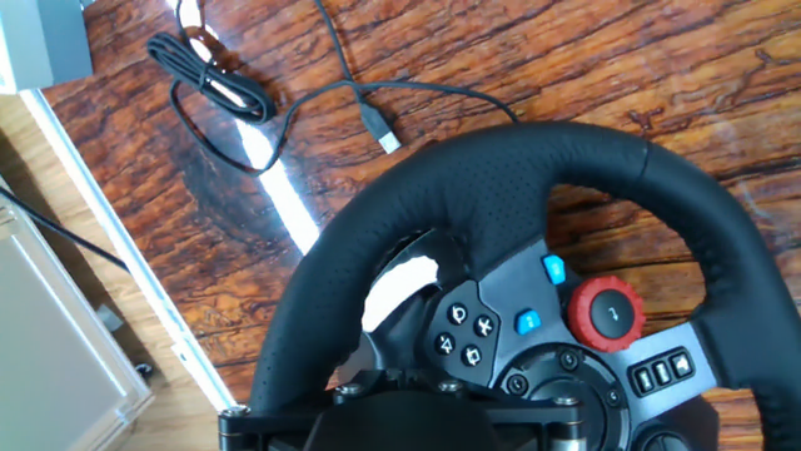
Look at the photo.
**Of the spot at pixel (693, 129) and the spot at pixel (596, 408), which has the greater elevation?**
spot at pixel (596, 408)

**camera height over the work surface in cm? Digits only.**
37.1

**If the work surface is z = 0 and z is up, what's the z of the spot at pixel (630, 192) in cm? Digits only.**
10.0

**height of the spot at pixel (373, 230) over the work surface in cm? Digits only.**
17.8

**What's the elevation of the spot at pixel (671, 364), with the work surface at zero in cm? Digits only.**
13.0

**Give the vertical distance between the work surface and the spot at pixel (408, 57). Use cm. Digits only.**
0.0

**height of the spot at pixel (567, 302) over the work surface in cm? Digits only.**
13.7

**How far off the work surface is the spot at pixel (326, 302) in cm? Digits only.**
20.2

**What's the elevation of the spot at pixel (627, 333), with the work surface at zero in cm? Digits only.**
13.9

